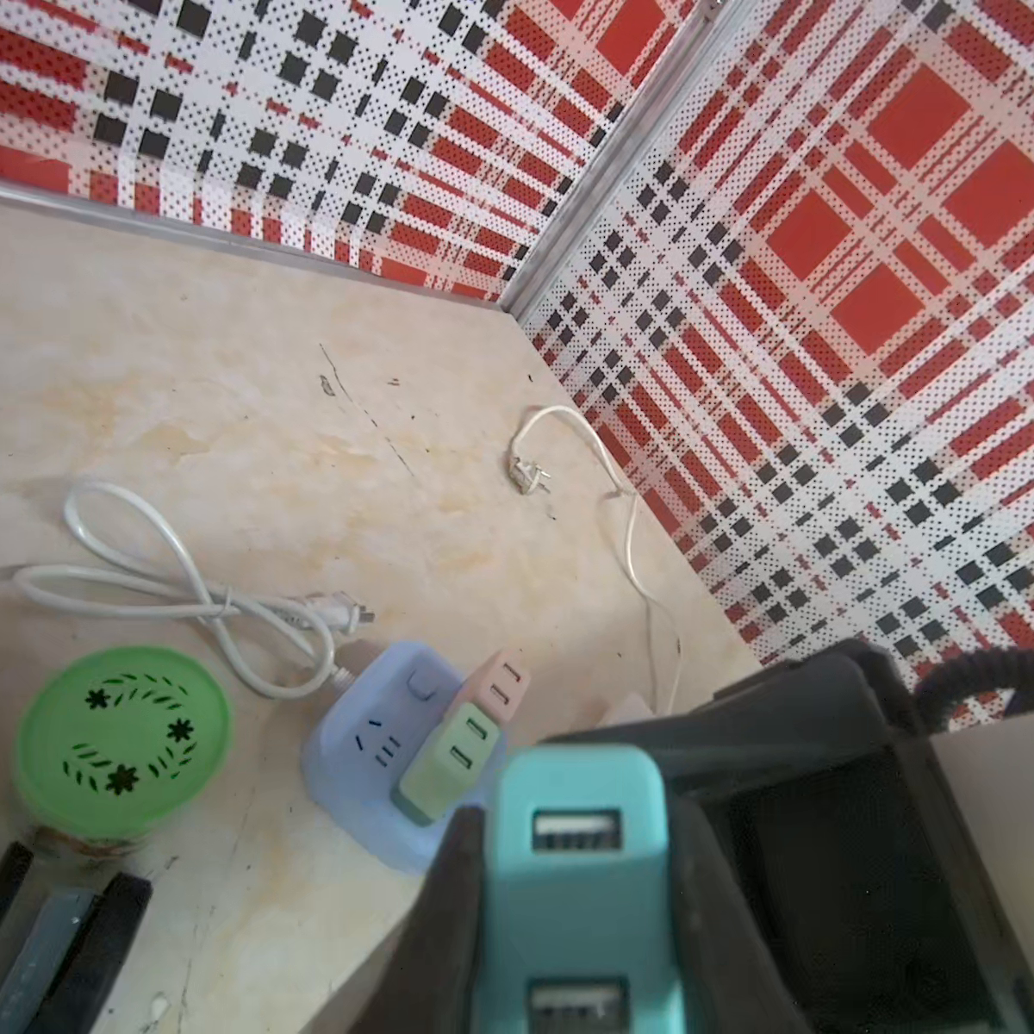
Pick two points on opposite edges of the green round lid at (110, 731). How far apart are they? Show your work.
Physical span ~ 6.5 cm
Edges: (63, 670), (171, 812)
Span in the image = sqrt((171 - 63)**2 + (812 - 670)**2) = 178 px
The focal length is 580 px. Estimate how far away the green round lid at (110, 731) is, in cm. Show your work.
Depth = focal length * physical span / span in the image = 580 * 6.5 / 178 = 21.2 cm
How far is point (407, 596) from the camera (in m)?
0.415
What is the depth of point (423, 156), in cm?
62.9
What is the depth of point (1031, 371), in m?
0.587
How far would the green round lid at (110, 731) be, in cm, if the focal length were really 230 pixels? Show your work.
Depth = focal length * physical span / span in the image = 230 * 6.5 / 178 = 8.4 cm
